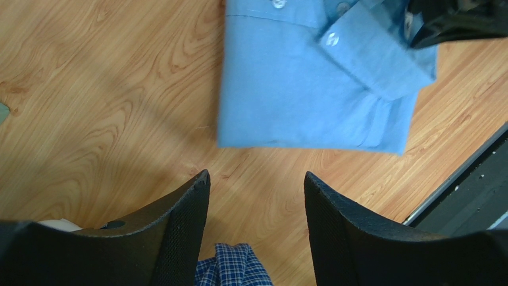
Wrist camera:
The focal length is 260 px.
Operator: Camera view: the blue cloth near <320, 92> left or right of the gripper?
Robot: right
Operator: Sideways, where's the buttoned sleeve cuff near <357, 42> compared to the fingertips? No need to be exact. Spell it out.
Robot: four inches to the right
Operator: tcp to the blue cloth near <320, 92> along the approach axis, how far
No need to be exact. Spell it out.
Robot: five inches
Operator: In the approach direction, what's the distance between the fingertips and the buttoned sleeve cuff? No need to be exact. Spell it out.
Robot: six inches
